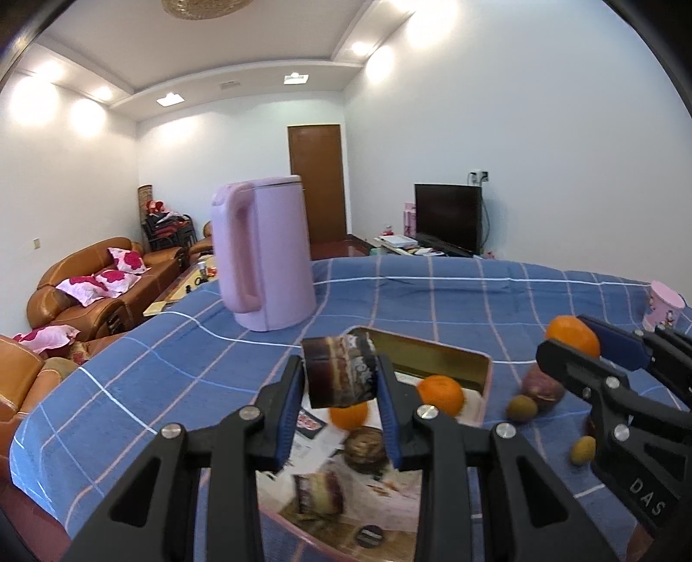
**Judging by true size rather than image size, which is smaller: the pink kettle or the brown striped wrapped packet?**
The brown striped wrapped packet.

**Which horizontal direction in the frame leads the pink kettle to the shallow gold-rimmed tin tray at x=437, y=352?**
Right.

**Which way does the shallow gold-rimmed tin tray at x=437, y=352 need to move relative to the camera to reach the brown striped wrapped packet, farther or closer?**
Closer.

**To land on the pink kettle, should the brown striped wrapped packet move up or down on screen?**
Up.

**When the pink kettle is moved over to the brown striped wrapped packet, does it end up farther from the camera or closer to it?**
Closer.

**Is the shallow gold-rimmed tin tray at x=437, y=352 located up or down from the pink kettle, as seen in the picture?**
Down.

